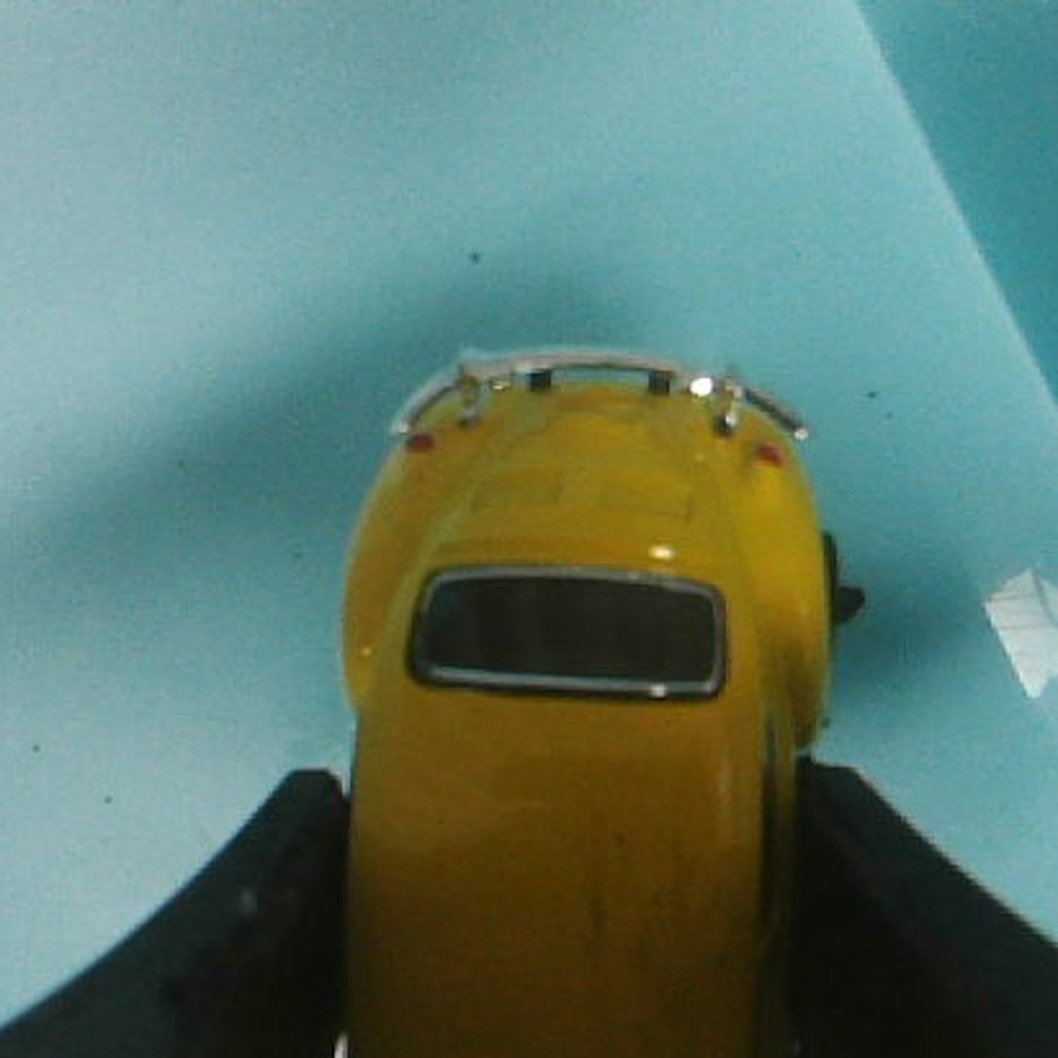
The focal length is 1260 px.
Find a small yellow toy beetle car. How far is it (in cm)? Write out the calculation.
Position in the image: (593, 616)
Opposite edges: (353, 791), (790, 799)
Size in the image = √((790 − 353)² + (799 − 791)²) = 437 px
True size ≈ 3.6 cm
Distance from the camera = focal length × true size / size in the image = 1260 × 3.6 / 437 = 10.4 cm
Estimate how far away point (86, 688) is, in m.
0.184
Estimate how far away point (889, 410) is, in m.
0.185
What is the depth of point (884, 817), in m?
0.103
